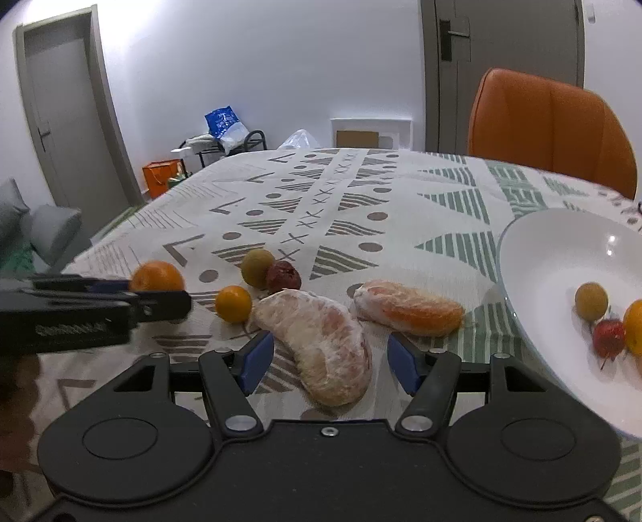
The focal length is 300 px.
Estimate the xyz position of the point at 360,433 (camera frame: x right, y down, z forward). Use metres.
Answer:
(0.006, 0.034, 0.054)

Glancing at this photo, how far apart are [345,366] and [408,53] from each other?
5.246 ft

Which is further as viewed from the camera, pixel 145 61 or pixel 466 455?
pixel 145 61

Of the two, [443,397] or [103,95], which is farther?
[103,95]

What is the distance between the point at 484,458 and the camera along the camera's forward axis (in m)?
0.042

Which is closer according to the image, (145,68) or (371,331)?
(371,331)

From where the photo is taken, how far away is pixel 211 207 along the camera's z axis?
330 mm

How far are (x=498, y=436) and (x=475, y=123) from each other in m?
0.602

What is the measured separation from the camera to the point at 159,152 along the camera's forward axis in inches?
84.01

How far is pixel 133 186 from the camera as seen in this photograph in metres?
2.194

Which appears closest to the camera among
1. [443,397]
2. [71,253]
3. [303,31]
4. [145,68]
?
[443,397]

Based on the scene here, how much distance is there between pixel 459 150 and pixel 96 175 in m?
2.725

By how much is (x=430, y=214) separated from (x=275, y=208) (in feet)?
0.516

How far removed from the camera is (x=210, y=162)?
1901 mm

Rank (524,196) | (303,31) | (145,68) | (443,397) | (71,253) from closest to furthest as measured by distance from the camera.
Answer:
(443,397) < (524,196) < (71,253) < (303,31) < (145,68)

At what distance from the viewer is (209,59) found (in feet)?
5.009

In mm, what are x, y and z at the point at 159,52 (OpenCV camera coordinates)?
(-1274, -1592, 1545)

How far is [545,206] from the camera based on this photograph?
265mm

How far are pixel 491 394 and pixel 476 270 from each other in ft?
0.507

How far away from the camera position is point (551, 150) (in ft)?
1.703

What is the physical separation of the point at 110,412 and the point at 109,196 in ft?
9.354

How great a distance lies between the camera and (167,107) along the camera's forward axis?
183.8cm

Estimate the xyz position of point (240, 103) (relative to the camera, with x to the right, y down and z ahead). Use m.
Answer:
(-0.573, -1.045, 1.680)
